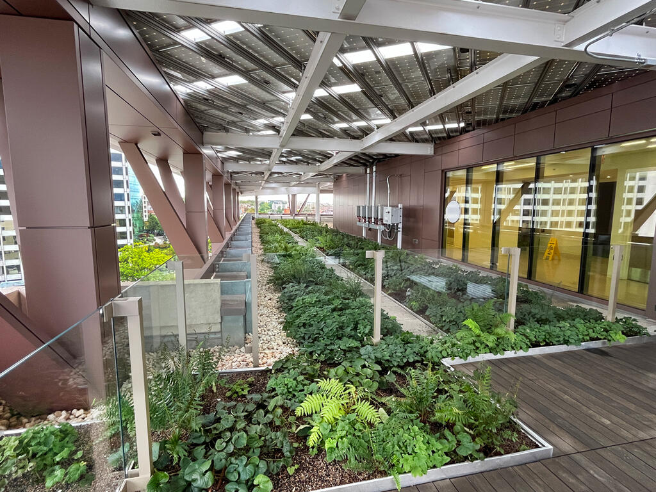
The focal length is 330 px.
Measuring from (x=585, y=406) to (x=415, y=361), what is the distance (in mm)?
1520

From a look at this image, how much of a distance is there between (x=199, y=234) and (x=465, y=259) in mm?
6269

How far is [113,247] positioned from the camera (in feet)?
9.57

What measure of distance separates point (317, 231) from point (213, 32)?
38.9ft

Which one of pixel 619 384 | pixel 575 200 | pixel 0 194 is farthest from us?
pixel 575 200

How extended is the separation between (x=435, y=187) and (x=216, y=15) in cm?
901

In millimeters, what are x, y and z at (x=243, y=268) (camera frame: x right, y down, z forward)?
(-1037, 280, 4004)

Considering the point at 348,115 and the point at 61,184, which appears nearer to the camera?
the point at 61,184

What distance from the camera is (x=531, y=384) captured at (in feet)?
10.8

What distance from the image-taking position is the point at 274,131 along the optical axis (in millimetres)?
8875

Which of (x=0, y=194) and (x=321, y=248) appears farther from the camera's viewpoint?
(x=321, y=248)

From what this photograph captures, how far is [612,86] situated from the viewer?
17.7ft

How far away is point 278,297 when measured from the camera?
5.77 metres

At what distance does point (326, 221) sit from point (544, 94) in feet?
94.8

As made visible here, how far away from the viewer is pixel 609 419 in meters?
2.76

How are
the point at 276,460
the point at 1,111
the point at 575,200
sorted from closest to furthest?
the point at 276,460 < the point at 1,111 < the point at 575,200

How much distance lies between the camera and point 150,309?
246cm

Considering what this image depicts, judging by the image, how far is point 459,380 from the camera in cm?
283

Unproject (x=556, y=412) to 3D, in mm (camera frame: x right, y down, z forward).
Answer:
(2007, 1461, 2857)

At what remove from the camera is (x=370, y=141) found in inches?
347

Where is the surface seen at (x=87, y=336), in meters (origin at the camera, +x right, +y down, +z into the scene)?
(-1.13, 0.43, 1.53)

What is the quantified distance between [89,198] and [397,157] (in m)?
12.0

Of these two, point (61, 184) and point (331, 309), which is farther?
point (331, 309)
